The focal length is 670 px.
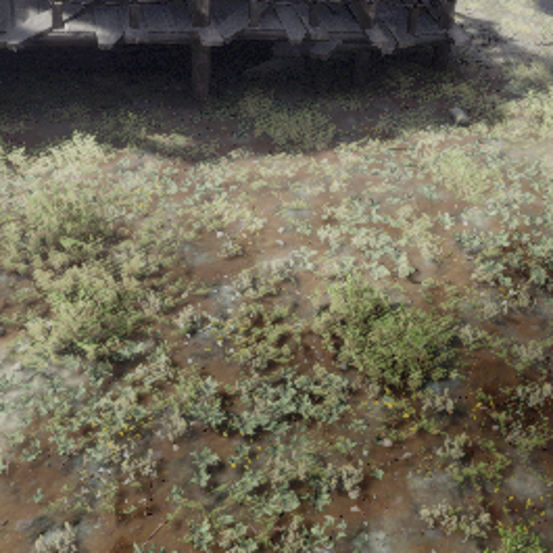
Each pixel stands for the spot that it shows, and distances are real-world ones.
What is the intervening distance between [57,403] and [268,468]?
9.80ft

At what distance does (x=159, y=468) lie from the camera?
8589 mm

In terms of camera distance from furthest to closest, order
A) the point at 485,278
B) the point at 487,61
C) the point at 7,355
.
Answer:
the point at 487,61 → the point at 485,278 → the point at 7,355

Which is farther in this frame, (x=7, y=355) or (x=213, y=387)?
(x=7, y=355)

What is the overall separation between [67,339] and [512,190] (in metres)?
8.59

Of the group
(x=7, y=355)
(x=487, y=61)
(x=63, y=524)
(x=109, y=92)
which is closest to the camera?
(x=63, y=524)

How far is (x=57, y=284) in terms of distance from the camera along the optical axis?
11.1 metres

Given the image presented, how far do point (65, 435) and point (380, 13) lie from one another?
14.0m

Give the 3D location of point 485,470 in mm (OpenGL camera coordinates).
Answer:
(2618, -2408, -8053)

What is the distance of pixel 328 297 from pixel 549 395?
3683mm

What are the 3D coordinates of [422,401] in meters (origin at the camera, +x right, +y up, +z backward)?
(2.08, -1.74, -9.16)

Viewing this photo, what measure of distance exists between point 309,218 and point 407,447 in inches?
218

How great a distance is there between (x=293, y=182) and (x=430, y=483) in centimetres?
750

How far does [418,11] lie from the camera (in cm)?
1691

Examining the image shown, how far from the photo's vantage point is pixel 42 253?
12002 mm

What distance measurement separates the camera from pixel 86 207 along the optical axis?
42.3 ft

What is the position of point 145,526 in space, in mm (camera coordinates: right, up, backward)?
(-1381, -2783, -7949)

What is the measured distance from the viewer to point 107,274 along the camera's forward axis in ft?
38.4

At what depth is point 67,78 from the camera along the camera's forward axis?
677 inches

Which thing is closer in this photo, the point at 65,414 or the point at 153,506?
the point at 153,506

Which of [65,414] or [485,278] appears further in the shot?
[485,278]

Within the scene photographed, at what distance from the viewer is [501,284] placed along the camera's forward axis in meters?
10.7

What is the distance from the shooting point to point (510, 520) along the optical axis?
7.32m
